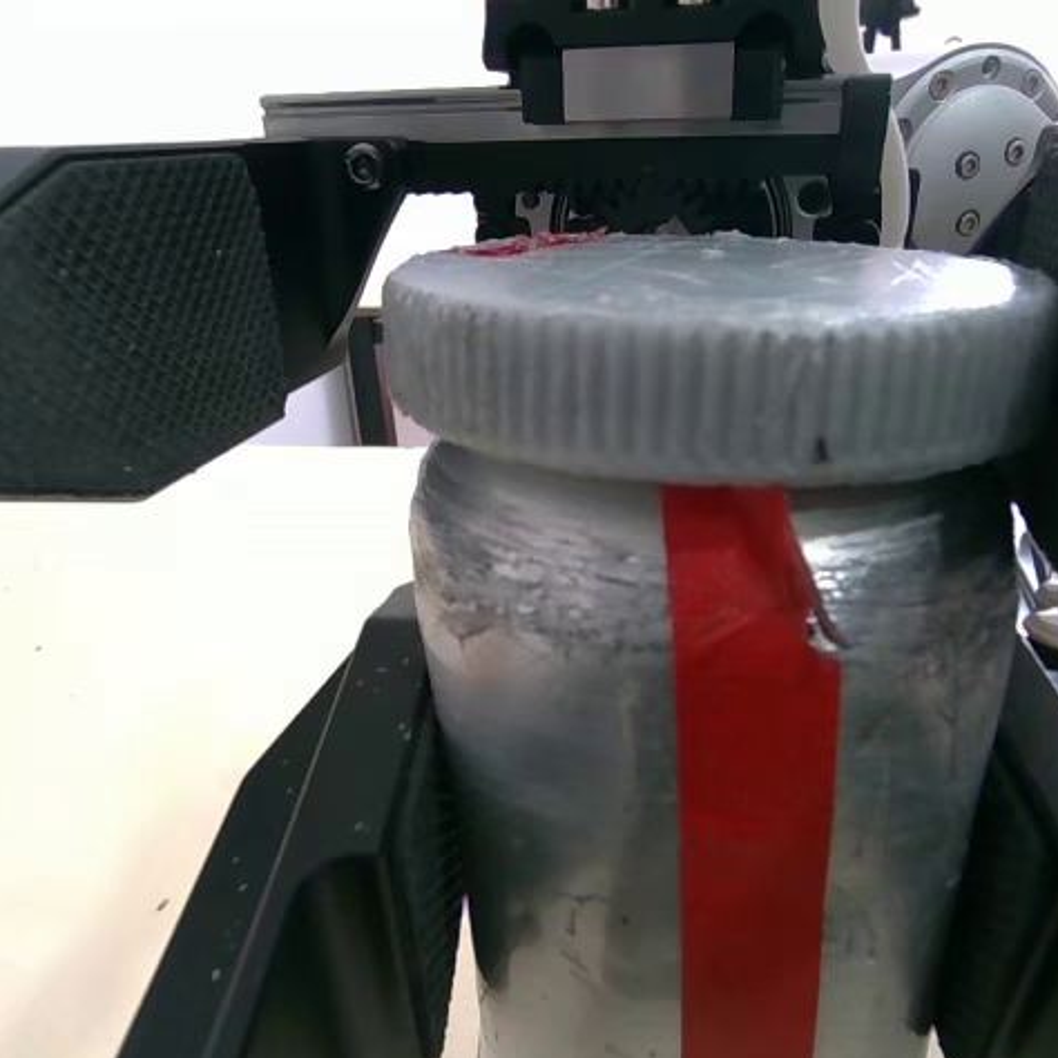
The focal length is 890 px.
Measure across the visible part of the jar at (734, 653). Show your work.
Real size: about 4.2 cm
Opposite edges: (427, 653), (1010, 653)
Apparent size = 1010 - 427 = 583 px
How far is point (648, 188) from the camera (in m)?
0.111
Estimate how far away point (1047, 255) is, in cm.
6.4
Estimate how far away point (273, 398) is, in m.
0.086
